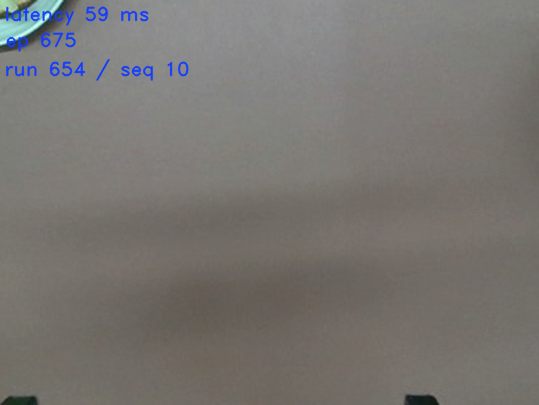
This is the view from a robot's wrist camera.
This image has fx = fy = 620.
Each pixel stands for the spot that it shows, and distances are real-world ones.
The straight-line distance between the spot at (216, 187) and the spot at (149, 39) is 0.154 metres.
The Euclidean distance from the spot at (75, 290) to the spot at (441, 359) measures 0.380 metres.
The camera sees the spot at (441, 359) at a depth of 0.649 metres.
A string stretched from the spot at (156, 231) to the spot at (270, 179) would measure 0.123 metres.
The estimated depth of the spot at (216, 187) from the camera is 0.602 metres.
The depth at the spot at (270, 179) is 0.603 metres.
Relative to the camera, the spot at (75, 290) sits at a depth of 0.619 metres.
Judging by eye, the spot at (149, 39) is 0.572 metres from the camera.
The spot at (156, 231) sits 0.609 metres from the camera.
